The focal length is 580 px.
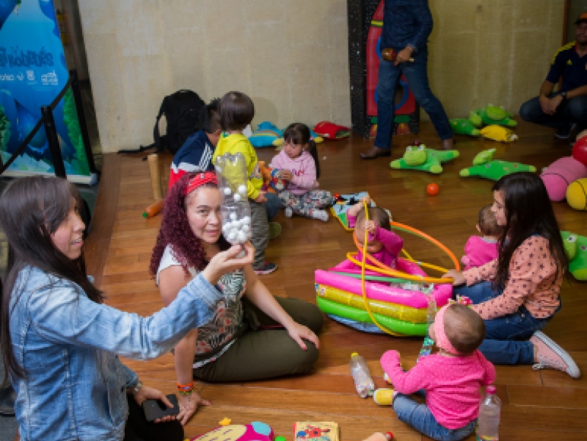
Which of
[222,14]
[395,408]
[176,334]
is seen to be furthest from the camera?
[222,14]

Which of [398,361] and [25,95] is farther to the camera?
[25,95]

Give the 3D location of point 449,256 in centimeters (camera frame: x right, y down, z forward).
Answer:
(100, 23, 371)

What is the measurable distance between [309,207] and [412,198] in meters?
0.85

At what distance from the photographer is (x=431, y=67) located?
6.49 m

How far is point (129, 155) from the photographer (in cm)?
621

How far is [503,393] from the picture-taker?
2.46 m

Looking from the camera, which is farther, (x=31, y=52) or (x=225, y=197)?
(x=31, y=52)

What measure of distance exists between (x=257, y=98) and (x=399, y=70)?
174 centimetres

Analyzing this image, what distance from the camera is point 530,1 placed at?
634 cm

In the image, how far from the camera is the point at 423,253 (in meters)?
3.73

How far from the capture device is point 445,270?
316 cm

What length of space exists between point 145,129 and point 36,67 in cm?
157

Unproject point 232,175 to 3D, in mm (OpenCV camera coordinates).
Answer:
(-204, -152, 1953)

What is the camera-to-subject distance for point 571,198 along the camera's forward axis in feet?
13.6

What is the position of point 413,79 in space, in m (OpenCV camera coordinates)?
(1.11, -1.30, 5.34)

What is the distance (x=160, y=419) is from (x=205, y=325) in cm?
50

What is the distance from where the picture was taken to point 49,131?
3979mm

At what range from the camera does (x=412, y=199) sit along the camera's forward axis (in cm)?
457

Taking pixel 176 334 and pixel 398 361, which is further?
pixel 398 361

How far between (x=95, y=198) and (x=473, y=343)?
12.9 ft

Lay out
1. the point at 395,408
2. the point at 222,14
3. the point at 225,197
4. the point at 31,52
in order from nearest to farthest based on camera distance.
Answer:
the point at 225,197
the point at 395,408
the point at 31,52
the point at 222,14

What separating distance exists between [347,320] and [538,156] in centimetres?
323
